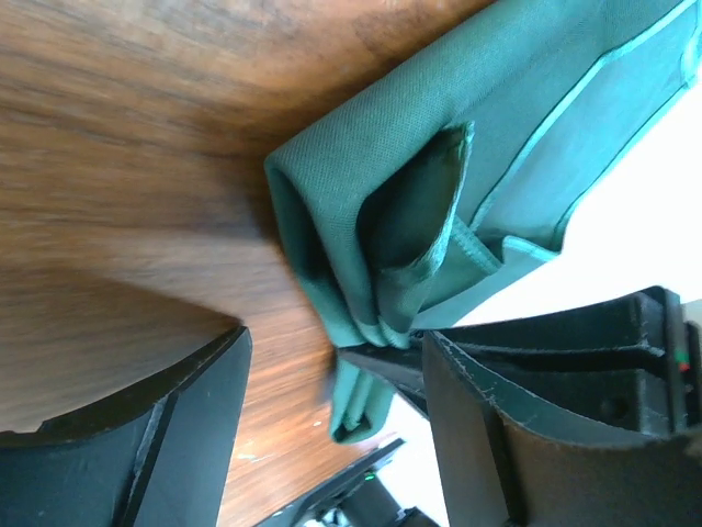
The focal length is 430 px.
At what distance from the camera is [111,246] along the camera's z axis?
9.3 centimetres

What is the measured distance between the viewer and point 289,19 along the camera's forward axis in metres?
0.09

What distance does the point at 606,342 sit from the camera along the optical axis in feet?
0.49

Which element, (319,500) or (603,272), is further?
(603,272)

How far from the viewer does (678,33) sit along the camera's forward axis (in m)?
0.24

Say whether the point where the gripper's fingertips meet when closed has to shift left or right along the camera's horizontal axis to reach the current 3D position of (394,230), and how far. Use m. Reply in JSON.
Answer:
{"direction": "right", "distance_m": 0.018}

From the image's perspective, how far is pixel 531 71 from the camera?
0.503 ft

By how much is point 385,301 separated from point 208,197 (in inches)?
2.51

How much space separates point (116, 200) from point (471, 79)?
8.8 centimetres

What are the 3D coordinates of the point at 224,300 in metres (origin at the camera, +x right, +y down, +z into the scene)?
(-0.041, 0.010, 0.132)

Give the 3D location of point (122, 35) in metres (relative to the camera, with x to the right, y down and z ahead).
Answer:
(-0.038, -0.037, 0.068)

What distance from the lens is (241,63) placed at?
85 mm

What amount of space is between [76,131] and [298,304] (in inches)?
4.01

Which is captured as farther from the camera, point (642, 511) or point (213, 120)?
point (213, 120)

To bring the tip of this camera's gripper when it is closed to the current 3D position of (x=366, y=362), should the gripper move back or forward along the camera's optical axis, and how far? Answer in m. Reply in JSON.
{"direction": "forward", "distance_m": 0.047}

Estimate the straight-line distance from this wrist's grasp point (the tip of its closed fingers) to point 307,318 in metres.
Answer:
0.03

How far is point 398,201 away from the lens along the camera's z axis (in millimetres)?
120

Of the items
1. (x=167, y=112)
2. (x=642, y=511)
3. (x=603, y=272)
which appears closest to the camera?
(x=642, y=511)

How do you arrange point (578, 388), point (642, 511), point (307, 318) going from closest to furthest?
1. point (642, 511)
2. point (578, 388)
3. point (307, 318)

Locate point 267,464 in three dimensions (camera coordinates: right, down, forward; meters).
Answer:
(-0.059, 0.129, 0.277)

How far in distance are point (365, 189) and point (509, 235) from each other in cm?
19.1

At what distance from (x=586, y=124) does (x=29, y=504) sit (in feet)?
0.90

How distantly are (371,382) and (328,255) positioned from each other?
0.14 metres

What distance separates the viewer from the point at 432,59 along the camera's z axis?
4.13 inches

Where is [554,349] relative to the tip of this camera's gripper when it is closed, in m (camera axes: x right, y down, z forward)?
(0.082, 0.006, 0.011)

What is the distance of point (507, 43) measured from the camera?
0.11 m

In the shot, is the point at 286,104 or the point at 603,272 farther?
the point at 603,272
